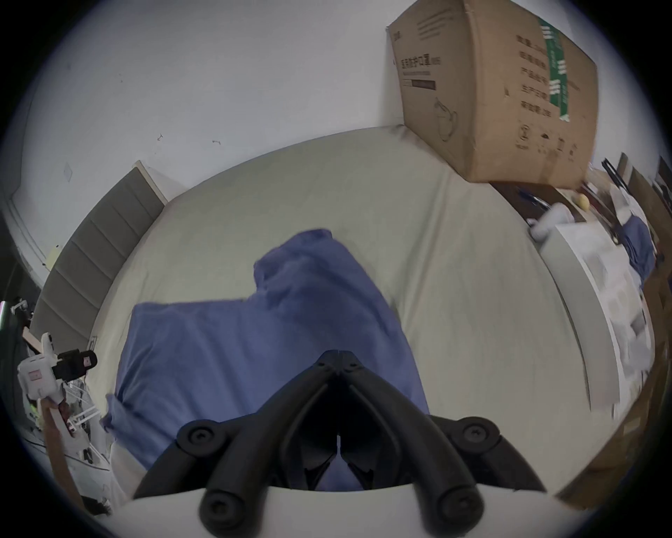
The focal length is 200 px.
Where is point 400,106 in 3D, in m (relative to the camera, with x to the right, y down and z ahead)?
(0.296, -0.744, 0.682)

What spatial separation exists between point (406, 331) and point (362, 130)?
2.822 feet

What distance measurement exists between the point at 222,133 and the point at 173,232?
1.885ft

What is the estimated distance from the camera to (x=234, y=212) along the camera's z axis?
49.6cm

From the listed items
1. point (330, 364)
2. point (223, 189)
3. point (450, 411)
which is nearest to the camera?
point (330, 364)

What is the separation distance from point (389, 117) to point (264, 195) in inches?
28.01

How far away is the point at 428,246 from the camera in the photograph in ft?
0.91

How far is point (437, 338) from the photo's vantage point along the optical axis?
0.20 metres

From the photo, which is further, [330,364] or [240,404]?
[240,404]

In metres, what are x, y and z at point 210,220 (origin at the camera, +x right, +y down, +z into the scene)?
(-0.381, -0.148, 0.517)

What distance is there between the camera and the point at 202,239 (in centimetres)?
45.4

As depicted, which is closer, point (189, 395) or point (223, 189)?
point (189, 395)

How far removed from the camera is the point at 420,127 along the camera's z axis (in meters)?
0.57

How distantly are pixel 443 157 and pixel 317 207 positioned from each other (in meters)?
0.40

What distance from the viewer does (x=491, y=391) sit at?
143mm

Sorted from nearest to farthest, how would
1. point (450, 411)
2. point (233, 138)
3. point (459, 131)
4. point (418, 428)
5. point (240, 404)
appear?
1. point (418, 428)
2. point (450, 411)
3. point (240, 404)
4. point (459, 131)
5. point (233, 138)

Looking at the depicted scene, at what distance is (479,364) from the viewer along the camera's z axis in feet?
0.54

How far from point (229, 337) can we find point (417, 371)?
25.1cm

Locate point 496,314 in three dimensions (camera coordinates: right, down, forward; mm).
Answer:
(200, 56, 191)

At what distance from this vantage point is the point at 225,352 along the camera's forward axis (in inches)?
9.43

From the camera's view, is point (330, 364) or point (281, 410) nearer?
point (281, 410)

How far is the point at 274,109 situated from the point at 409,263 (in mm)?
924

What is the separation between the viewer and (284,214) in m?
0.42
